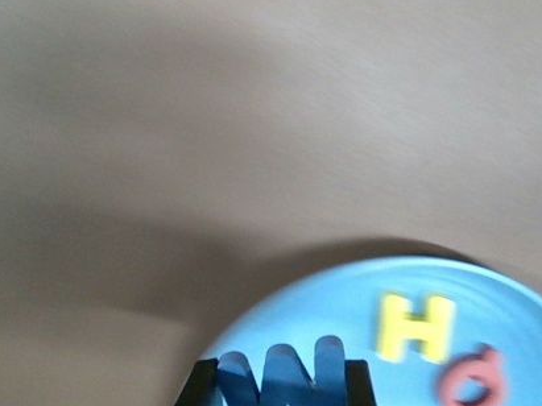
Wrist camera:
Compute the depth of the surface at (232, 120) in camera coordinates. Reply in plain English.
Approximately 8.3 inches.
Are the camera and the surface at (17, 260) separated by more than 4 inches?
yep
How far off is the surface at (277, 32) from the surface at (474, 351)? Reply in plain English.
About 6.6 inches.
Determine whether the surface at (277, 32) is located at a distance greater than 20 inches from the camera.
nope
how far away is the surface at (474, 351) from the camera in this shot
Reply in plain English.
Roughly 9.1 inches.
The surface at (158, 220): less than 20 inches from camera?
yep
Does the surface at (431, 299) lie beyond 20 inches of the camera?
nope
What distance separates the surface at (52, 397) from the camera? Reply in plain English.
Maybe 9.3 inches.
